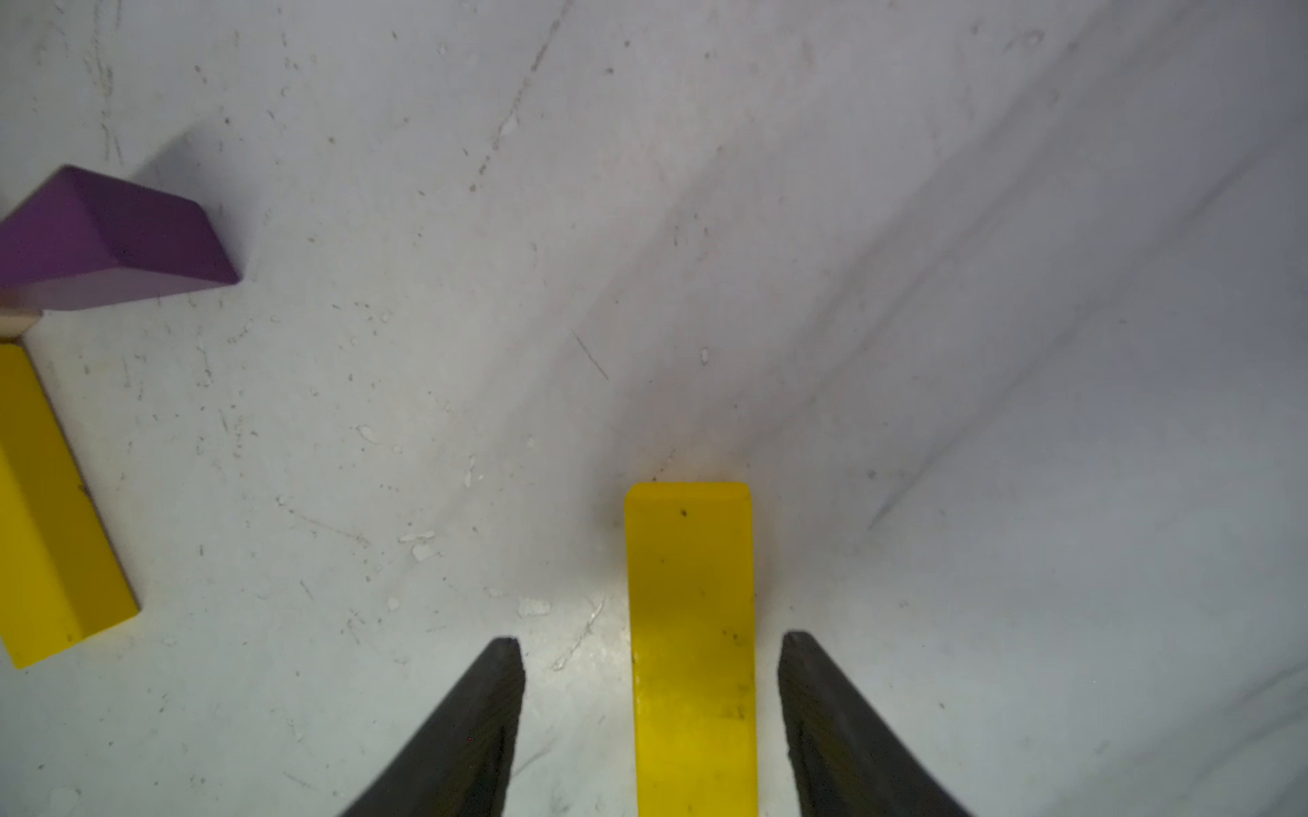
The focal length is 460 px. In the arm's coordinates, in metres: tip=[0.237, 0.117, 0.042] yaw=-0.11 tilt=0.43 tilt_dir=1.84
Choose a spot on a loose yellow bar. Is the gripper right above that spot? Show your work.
Loose yellow bar: at (691, 636)
Going straight down, the gripper lands at: (660, 620)
Offset right in the picture: about 0.007 m
Offset up in the picture: about -0.003 m
Picture right, in the arm's axes = (cos(yaw), sin(yaw)) = (cos(-0.11), sin(-0.11)) = (0.994, -0.110)
Picture up, in the arm's axes = (-sin(yaw), cos(yaw)) = (0.110, 0.994)
Move = offset right * picture right + offset up * picture up = 0.007 * (0.994, -0.110) + (-0.003) * (0.110, 0.994) = (0.007, -0.004) m
New position = tip + move = (0.237, 0.117) + (0.007, -0.004) = (0.244, 0.113) m
Length of the move = sqrt(0.007^2 + (-0.004)^2) = 0.008 m
Lined up (within 0.02 m)? 0.008 < 0.02, so yes
